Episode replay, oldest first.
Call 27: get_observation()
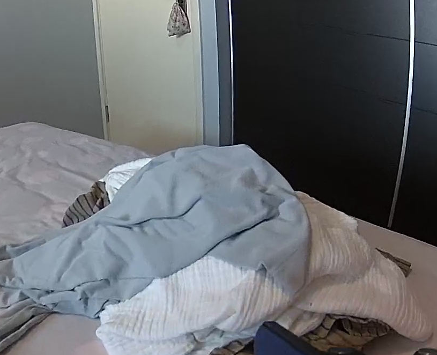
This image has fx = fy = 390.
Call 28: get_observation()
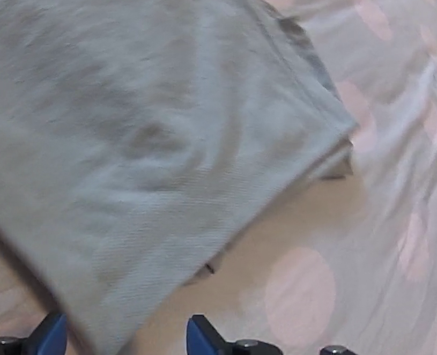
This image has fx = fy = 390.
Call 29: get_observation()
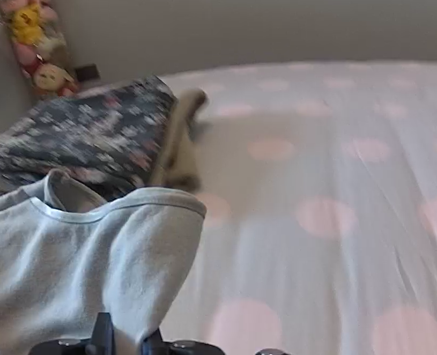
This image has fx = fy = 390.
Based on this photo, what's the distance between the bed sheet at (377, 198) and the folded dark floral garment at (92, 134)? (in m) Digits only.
0.4
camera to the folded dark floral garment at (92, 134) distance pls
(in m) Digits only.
0.5
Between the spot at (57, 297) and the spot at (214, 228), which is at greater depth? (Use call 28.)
spot at (214, 228)
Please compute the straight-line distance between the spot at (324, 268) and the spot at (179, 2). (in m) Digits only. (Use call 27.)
1.7
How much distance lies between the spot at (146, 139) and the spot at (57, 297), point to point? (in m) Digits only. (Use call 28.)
0.1
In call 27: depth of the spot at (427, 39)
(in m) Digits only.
1.3
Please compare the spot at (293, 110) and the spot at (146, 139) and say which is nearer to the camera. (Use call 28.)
spot at (146, 139)
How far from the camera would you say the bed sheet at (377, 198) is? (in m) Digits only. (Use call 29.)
0.5
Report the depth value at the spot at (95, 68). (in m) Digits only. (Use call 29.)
2.0
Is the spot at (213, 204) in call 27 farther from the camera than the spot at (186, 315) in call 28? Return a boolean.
True
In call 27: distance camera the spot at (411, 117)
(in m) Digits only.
1.4
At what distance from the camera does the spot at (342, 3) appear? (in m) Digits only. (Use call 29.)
1.5
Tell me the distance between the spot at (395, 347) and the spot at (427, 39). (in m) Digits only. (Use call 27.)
1.2
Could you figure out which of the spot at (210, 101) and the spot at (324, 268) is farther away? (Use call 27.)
spot at (210, 101)
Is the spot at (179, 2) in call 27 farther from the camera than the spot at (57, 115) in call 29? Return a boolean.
True
